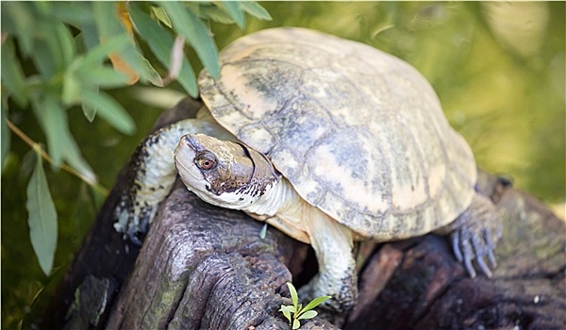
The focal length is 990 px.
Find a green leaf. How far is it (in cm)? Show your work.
Location: (41, 217)
Endpoints: (35, 148), (47, 274)
Size in the image = √((47 - 35)² + (274 - 148)²) = 127 px
Actual size ≈ 6.3 cm
Depth = focal length · actual size / size in the image = 990 · 6.3 / 127 = 49.1 cm
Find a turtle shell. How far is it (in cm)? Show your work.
Location: (344, 129)
Endpoints: (222, 52), (467, 205)
Size in the image = √((467 - 222)² + (205 - 52)²) = 289 px
Actual size ≈ 16.2 cm
Depth = focal length · actual size / size in the image = 990 · 16.2 / 289 = 55.5 cm
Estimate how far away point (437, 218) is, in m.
0.590
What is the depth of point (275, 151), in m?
0.528
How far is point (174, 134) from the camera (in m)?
0.545
